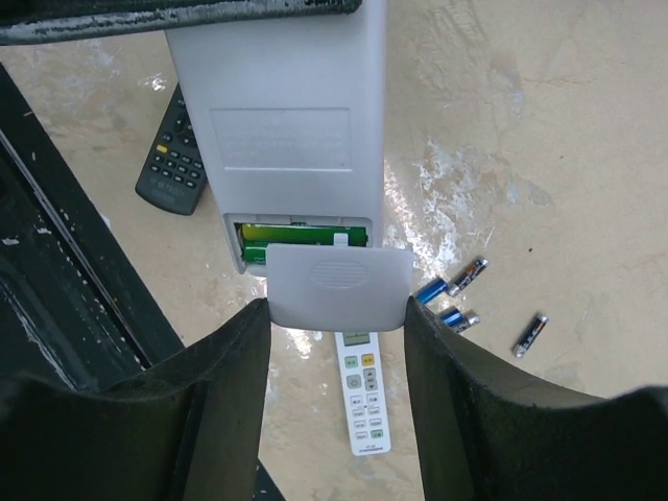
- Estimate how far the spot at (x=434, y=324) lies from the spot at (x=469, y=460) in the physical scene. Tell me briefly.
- Estimated: 47 millimeters.
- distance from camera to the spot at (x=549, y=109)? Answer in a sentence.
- The camera is 331 millimeters from the spot at (x=549, y=109).
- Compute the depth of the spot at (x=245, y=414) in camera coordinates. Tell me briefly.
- 98 millimeters.
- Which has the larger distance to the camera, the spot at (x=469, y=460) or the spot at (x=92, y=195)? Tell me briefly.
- Farther: the spot at (x=92, y=195)
